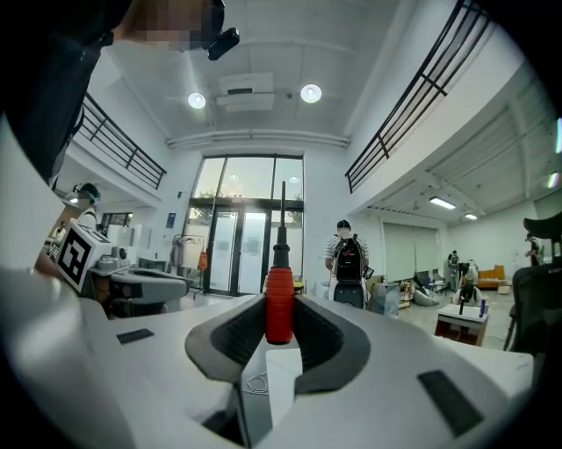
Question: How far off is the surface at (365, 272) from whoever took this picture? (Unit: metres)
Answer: 1.26

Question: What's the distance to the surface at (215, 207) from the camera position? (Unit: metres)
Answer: 3.63

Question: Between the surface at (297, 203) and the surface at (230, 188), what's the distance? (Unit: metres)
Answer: 2.03

